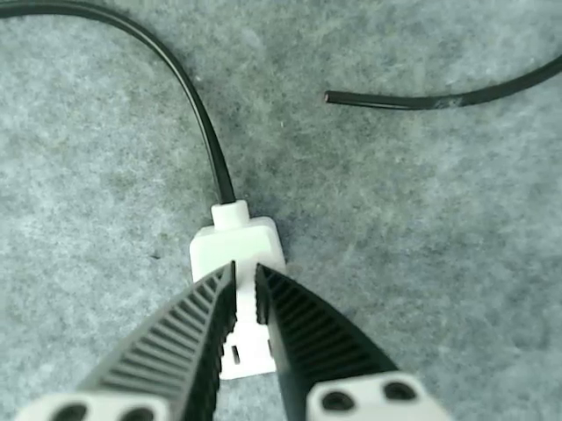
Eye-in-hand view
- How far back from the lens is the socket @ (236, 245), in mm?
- It's about 119 millimetres away.
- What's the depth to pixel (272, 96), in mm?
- Close to 117 millimetres.
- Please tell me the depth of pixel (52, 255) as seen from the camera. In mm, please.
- 130 millimetres, roughly.
